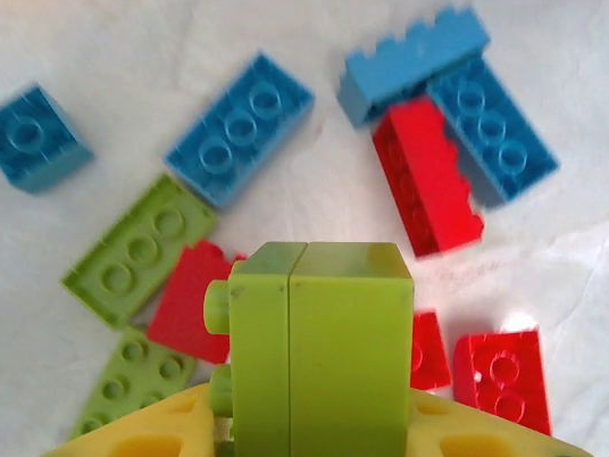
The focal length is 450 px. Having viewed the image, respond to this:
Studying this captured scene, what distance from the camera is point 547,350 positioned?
20.8 centimetres

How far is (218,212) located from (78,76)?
0.303 ft

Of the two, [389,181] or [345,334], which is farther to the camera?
[389,181]

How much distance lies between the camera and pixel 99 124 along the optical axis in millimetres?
207

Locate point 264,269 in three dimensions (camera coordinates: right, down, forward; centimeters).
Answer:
(-0.6, 0.7, 7.2)

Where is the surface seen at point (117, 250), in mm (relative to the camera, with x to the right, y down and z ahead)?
(-80, 10, 190)

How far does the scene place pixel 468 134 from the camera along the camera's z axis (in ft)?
0.67

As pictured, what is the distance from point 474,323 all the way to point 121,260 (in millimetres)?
162

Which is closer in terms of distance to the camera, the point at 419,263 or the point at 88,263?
the point at 88,263

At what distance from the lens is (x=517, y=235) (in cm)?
21.5

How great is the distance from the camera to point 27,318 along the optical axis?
0.628ft

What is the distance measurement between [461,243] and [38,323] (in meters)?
0.18

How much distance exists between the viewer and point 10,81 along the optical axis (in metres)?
0.21

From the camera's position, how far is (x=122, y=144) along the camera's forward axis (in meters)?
0.21

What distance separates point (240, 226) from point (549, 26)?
0.19m

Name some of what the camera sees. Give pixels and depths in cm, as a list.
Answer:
- blue three-stud-long brick (241, 129): 19.3 cm
- long red brick (426, 174): 18.3 cm
- small blue brick (32, 139): 18.3 cm
- lime green brick (324, 333): 6.8 cm
- green plate (139, 248): 19.1 cm

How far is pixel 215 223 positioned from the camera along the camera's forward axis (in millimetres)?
194

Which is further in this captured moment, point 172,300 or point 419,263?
point 419,263
